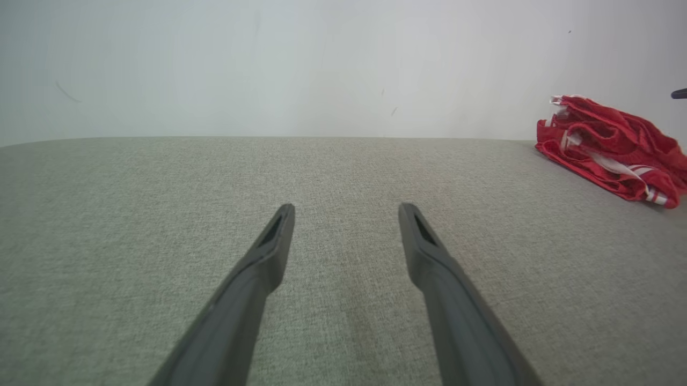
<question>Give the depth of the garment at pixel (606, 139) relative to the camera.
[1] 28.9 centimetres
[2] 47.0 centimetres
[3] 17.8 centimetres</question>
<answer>[1] 28.9 centimetres</answer>
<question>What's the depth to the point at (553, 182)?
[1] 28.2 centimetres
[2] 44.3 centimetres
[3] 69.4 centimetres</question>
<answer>[1] 28.2 centimetres</answer>
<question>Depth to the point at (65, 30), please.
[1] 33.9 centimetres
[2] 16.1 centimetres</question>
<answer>[1] 33.9 centimetres</answer>
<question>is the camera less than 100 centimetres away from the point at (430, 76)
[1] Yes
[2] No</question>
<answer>[1] Yes</answer>
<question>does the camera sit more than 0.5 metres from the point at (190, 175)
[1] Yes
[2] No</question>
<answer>[2] No</answer>
